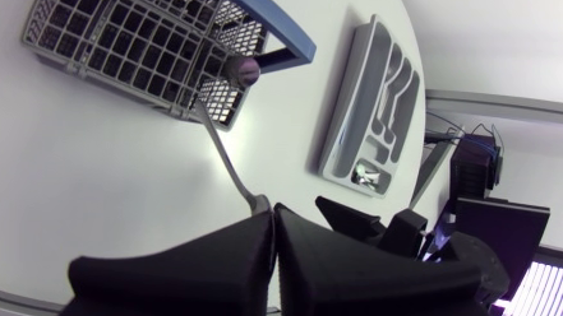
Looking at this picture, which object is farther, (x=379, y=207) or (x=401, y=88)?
(x=379, y=207)

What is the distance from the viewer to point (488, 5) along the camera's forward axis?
1.969ft

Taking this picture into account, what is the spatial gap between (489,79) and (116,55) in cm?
131.6

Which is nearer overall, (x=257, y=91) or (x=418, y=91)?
(x=257, y=91)

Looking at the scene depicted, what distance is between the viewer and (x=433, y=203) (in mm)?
1143

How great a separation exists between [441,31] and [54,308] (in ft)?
4.041

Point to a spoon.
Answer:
(220, 138)

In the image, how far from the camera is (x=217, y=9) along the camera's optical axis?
0.244 meters

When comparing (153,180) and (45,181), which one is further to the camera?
(153,180)

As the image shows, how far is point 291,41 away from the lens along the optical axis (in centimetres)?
19.5

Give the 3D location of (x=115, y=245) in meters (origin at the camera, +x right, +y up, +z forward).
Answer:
(-0.218, -0.119, 0.326)

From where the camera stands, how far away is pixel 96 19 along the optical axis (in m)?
0.179

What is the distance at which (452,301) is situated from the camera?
0.041 metres

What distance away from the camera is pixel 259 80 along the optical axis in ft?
1.438

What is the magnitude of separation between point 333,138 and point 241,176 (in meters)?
0.189

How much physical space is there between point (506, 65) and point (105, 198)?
126.7 centimetres

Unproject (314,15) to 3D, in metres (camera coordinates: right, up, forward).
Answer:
(0.064, 0.266, 0.493)

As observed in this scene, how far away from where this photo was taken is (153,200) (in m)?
0.356
